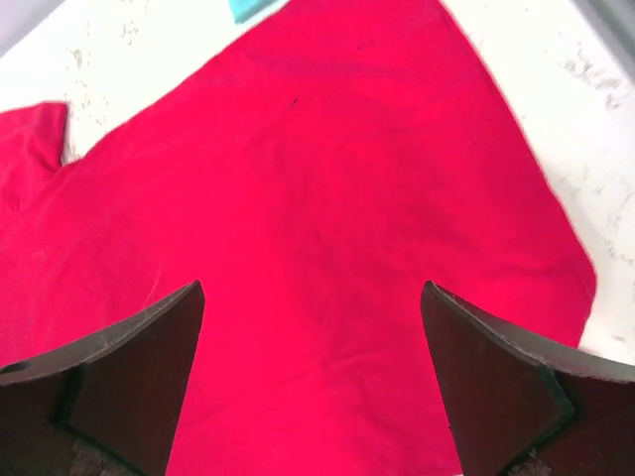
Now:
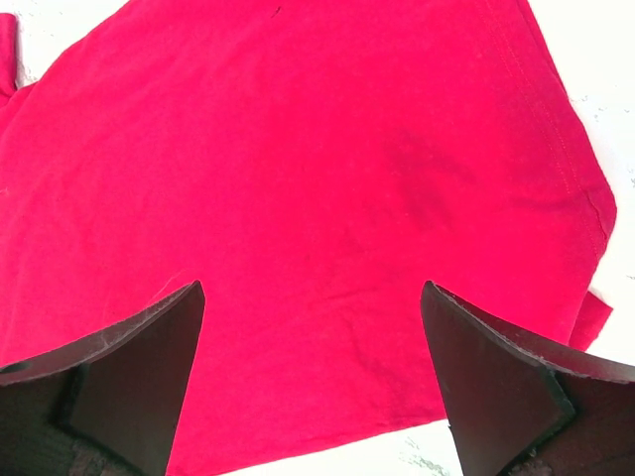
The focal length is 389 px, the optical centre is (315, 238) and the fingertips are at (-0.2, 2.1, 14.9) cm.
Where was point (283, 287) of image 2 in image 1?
[297, 345]
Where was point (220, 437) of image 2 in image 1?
out of view
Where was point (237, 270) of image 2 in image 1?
[254, 329]
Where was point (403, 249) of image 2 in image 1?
[411, 310]
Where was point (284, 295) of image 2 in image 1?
[297, 353]
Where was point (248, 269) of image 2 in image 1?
[264, 328]
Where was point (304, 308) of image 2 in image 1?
[316, 366]
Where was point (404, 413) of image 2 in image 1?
[415, 470]
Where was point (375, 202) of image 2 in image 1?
[384, 268]
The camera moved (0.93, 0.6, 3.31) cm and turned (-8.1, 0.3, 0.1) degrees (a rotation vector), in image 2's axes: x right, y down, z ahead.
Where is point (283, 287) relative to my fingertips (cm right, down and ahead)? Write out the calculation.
Same point in image 1: (297, 345)
Lens distortion: small
With the camera's turn undone = (297, 345) rotated by (8.1, -0.3, -0.1) degrees = (296, 288)
Parallax in x = 296 - 283 = 13 px
Pixels from centre = 296 - 315 = -19 px
Depth = (focal length · move right - pixels from centre · move ahead) / parallax = (389 · 0.93 - (-19) · 3.31) / 13 = (361.77 - (-62.89)) / 13 = 424.66 / 13 = 32.7 cm
Right of the camera = (x - centre x) · depth / focal length = (283 - 315) · 32.7 / 389 = -2.7 cm
Down from the camera = (y - centre y) · depth / focal length = (287 - 238) · 32.7 / 389 = 4.1 cm
From the fingertips = (right, down, depth) - fingertips = (-2.7, 4.1, 32.7) - (-0.2, 2.1, 14.9) = (-2.5, 2.0, 17.8) cm
Between the fingers? no
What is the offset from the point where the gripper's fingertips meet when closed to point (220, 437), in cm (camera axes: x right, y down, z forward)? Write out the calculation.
Same point in image 1: out of view, so can't triangulate
Estimated depth ≈ 34.6 cm
Right of the camera ≈ -8.5 cm
Down from the camera ≈ 17.9 cm
From the fingertips = (right, down, depth) - fingertips = (-8.5, 17.9, 34.6) - (-0.2, 2.1, 14.9) = (-8.3, 15.8, 19.7) cm
Between the fingers? no
